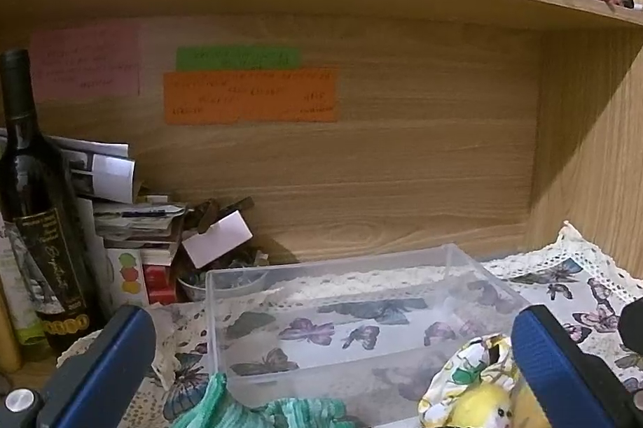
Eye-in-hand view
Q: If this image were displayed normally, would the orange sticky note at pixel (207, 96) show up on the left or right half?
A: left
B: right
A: A
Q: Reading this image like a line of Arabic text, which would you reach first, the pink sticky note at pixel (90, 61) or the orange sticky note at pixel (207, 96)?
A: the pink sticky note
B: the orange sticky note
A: B
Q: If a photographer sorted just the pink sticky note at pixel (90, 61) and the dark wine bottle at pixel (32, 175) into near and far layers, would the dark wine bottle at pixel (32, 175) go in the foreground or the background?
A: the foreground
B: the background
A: A
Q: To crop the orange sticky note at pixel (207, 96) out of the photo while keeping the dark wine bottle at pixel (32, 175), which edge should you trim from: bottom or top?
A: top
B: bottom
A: A
